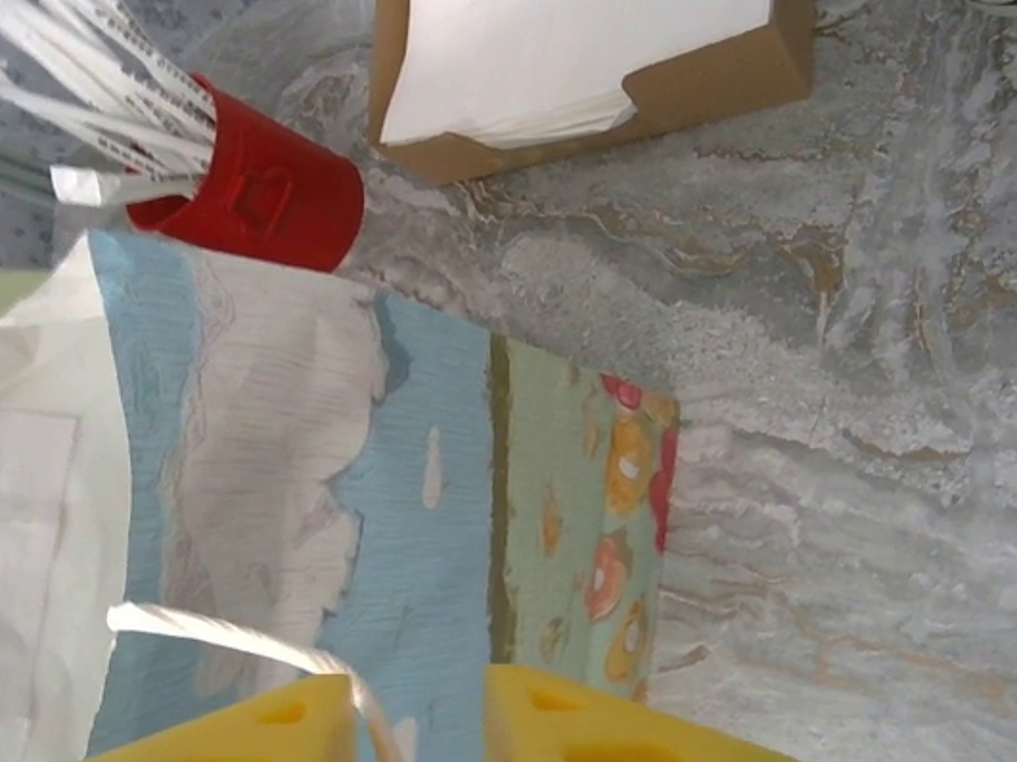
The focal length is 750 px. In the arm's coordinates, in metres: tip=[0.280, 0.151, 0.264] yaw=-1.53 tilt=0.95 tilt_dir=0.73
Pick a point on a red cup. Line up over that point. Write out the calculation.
Red cup: pixel (280, 200)
Where the gripper would land: (865, 629)
Offset right in the image: about -0.250 m
Offset up in the image: about 0.242 m
Image right, in the arm's axes = (cos(yaw), sin(yaw)) = (cos(-1.53), sin(-1.53)) = (0.041, -0.999)
Image up, in the arm's axes = (-sin(yaw), cos(yaw)) = (0.999, 0.041)
Move = offset right * image right + offset up * image up = -0.250 * (0.041, -0.999) + 0.242 * (0.999, 0.041) = (0.232, 0.260) m
Target = tip + move = (0.280, 0.151) + (0.232, 0.260) = (0.512, 0.411) m
Length of the move = sqrt(0.232^2 + 0.260^2) = 0.348 m
Already lined up (within 0.02 m)? 0.348 >= 0.02, so no
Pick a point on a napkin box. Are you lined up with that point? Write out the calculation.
Napkin box: pixel (757, 69)
Where the gripper would land: (865, 629)
Offset right in the image: about 0.002 m
Offset up in the image: about 0.216 m
Image right, in the arm's axes = (cos(yaw), sin(yaw)) = (cos(-1.53), sin(-1.53)) = (0.041, -0.999)
Image up, in the arm's axes = (-sin(yaw), cos(yaw)) = (0.999, 0.041)
Move = offset right * image right + offset up * image up = 0.002 * (0.041, -0.999) + 0.216 * (0.999, 0.041) = (0.216, 0.007) m
Target = tip + move = (0.280, 0.151) + (0.216, 0.007) = (0.496, 0.158) m
Length of the move = sqrt(0.216^2 + 0.007^2) = 0.216 m
Lined up (within 0.02 m)? 0.216 >= 0.02, so no
